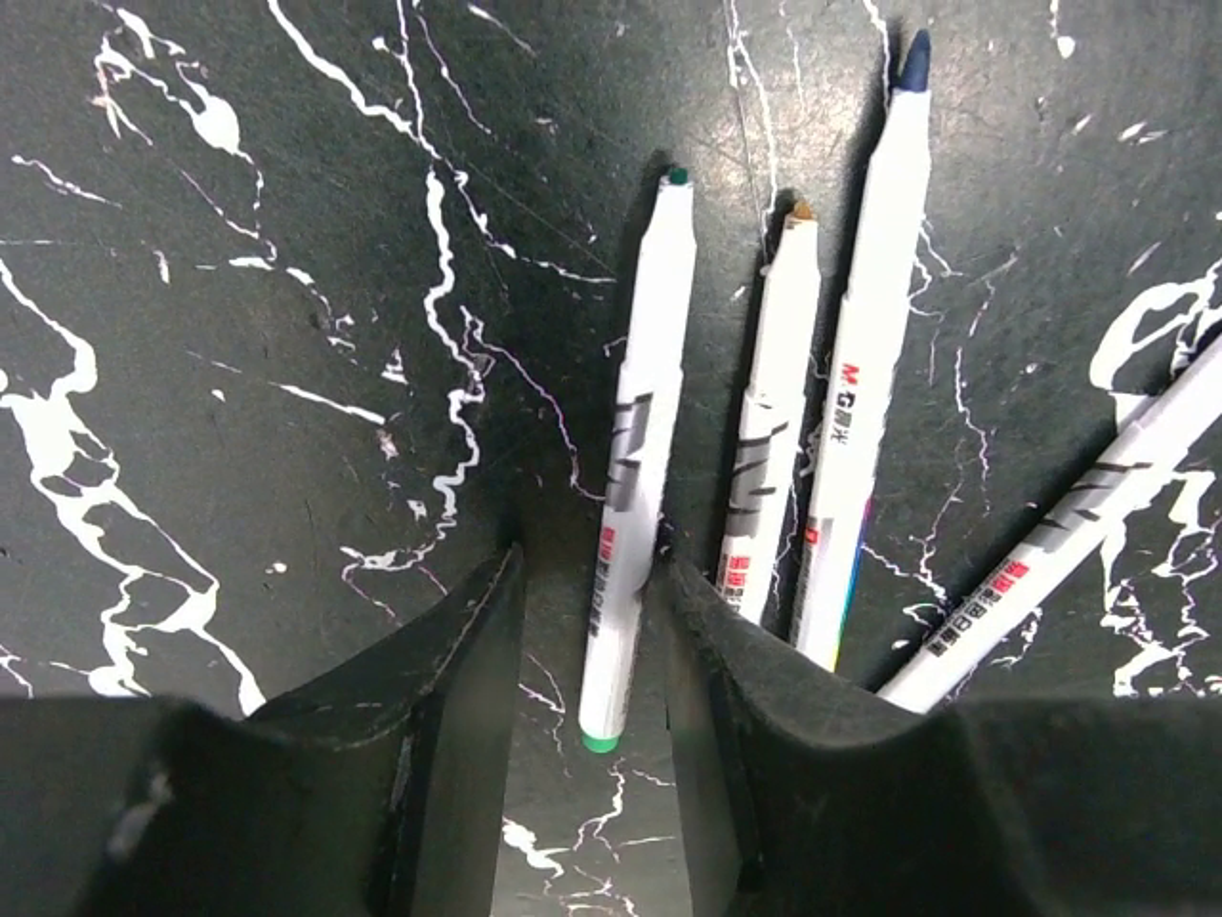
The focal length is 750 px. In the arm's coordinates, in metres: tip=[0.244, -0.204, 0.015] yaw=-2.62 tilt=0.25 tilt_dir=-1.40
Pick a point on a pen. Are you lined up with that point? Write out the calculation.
Pen: at (652, 377)
Spot straight below the gripper: (588, 558)
Gap right in the image ≈ 0.010 m
Gap up in the image ≈ 0.043 m
Image right, in the arm's axes = (cos(yaw), sin(yaw)) = (cos(-2.62), sin(-2.62)) = (-0.867, -0.498)
Image up, in the arm's axes = (-sin(yaw), cos(yaw)) = (0.498, -0.867)
Move = gap right · image right + gap up · image up = 0.010 · (-0.867, -0.498) + 0.043 · (0.498, -0.867) = (0.013, -0.042) m
Goal = tip + move = (0.244, -0.204) + (0.013, -0.042) = (0.257, -0.246) m
Length of the move = √(0.013² + (-0.042)²) = 0.044 m
Lined up (within 0.02 m)? 0.044 ≥ 0.02, so no
